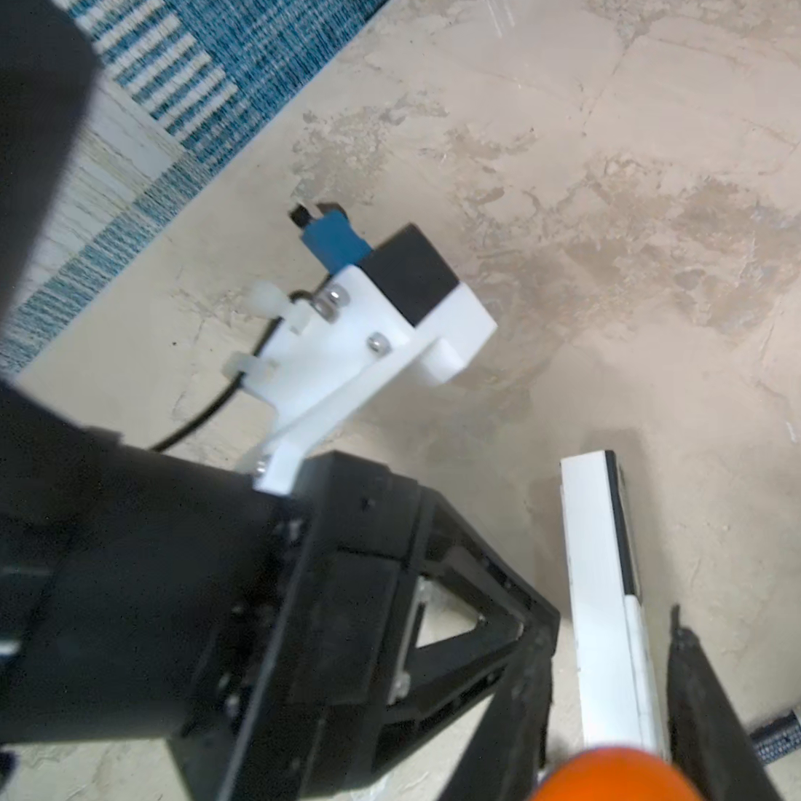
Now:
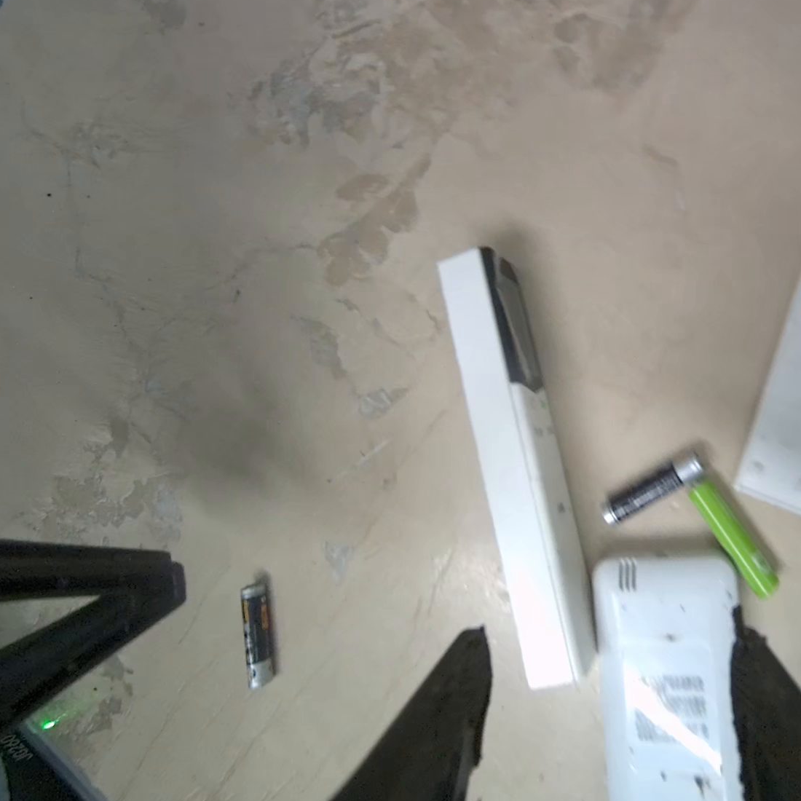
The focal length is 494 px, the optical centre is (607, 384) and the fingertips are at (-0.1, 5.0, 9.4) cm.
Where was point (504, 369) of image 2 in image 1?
[620, 577]
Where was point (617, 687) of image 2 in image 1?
out of view
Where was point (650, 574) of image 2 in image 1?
out of view
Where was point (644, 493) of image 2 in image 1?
[763, 743]
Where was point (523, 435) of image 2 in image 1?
[634, 655]
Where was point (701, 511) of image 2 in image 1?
out of view
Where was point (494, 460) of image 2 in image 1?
[594, 682]
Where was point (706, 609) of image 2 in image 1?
out of view
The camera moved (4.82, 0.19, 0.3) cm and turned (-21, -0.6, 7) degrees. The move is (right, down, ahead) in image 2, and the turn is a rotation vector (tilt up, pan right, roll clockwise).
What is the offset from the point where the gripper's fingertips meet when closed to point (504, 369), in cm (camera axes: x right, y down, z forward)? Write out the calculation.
Same point in image 1: (620, 577)
Lens distortion: small
Corrected for the turn = (620, 577) rotated by (21, 0.6, -7) degrees = (635, 384)
Disparity in x = 635 − 504 = 131 px
Pixels from centre = 635 − 607 = 28 px
Depth = (focal length × move right − pixels from centre × move ahead) / disparity = (494 × 4.82 − 28 × 0.3) / 131 = (2381.08 − 8.4) / 131 = 2372.68 / 131 = 18.1 cm
Right of the camera = (x − centre x) × depth / focal length = (504 − 607) × 18.1 / 494 = -3.8 cm
Down from the camera = (y − centre y) × depth / focal length = (369 − 384) × 18.1 / 494 = -0.5 cm
From the fingertips = (right, down, depth) − fingertips = (-3.8, -0.5, 18.1) − (-0.1, 5.0, 9.4) = (-3.7, -5.5, 8.7) cm
Between the fingers? no
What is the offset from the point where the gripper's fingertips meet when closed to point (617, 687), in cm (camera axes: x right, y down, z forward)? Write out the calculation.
Same point in image 1: out of view, so can't triangulate
Depth by eye ≈ 17.7 cm
Right of the camera ≈ 0.4 cm
Down from the camera ≈ 10.2 cm
From the fingertips = (right, down, depth) − fingertips = (0.4, 10.2, 17.7) − (-0.1, 5.0, 9.4) = (0.5, 5.2, 8.3) cm
Between the fingers? no
